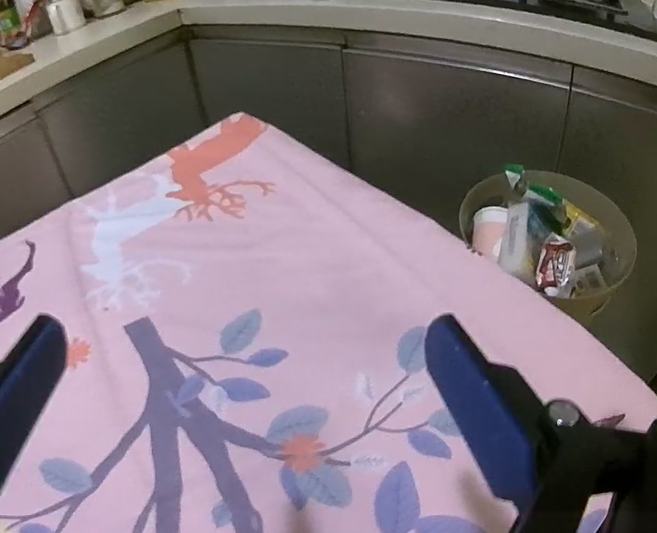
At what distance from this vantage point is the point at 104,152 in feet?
2.442

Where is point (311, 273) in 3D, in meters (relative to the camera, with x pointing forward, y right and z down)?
(0.373, -0.015, 0.006)

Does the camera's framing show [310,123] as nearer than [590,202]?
No

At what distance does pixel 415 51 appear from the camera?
0.600 m

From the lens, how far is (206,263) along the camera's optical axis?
15.24 inches

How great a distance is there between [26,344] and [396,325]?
0.916 feet

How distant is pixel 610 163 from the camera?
0.536 metres

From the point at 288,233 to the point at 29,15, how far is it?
0.950m

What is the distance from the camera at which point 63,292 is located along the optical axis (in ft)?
1.199

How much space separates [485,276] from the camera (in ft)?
1.153

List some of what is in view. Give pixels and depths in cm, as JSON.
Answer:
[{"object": "matt pink printed cloth", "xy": [238, 267], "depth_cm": 38.2}]

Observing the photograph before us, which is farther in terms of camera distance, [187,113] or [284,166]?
[187,113]

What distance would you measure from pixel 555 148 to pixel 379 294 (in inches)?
16.42

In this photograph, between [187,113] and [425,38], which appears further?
[187,113]

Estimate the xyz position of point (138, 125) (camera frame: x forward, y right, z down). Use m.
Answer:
(0.791, -0.380, -0.281)

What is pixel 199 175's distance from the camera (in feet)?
1.595

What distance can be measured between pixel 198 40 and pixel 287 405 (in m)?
0.794

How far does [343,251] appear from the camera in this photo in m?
0.388
